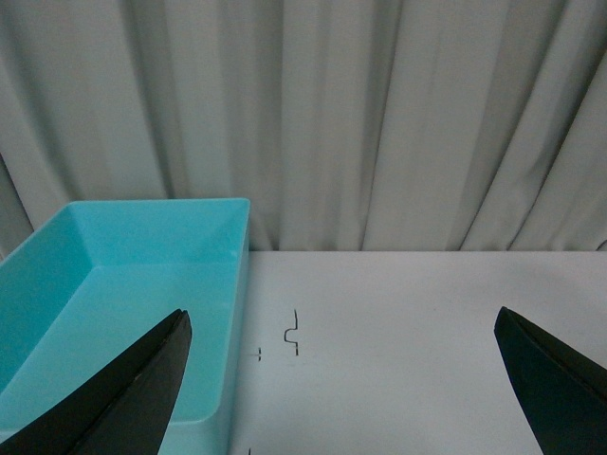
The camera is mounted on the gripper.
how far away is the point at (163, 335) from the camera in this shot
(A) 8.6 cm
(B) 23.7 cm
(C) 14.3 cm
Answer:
(A)
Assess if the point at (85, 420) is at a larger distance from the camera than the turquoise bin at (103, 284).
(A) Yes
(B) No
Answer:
(B)
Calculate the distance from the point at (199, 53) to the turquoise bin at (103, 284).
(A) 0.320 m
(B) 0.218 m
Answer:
(A)
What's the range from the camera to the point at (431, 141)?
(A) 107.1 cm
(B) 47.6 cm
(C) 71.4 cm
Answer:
(B)
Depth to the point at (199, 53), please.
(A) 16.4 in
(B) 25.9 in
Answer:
(A)
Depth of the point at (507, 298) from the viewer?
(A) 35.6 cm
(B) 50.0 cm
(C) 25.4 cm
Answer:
(B)
